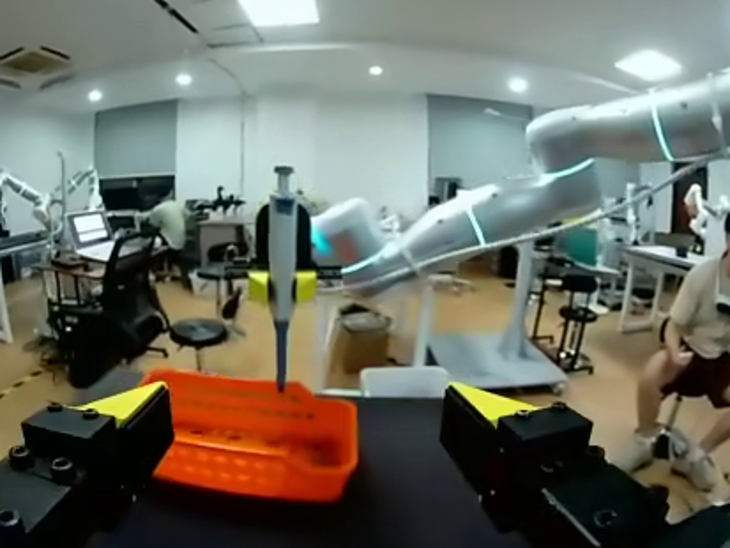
- closest to cam between the pipette near (283,266) and the point at (144,121)?
- The pipette near (283,266)
- Range to the point at (59,71)? Answer in m.
- 2.69 m
- Depth reading at the point at (172,64)? Answer in m.
- 3.18 m
- distance the pipette near (283,266) and the point at (172,64)
Answer in m.
- 4.11 m
- Work out how far the point at (68,340) is from the camera's viewpoint. Answer in m.
- 1.33 m
- I need to know if the point at (486,83) is closer than 2 m to the camera. True or false?
- False
- depth of the point at (64,281)
Answer in m.
- 1.55 m
- The point at (159,193) is how far from the camera? Answer in m.
- 4.83 m
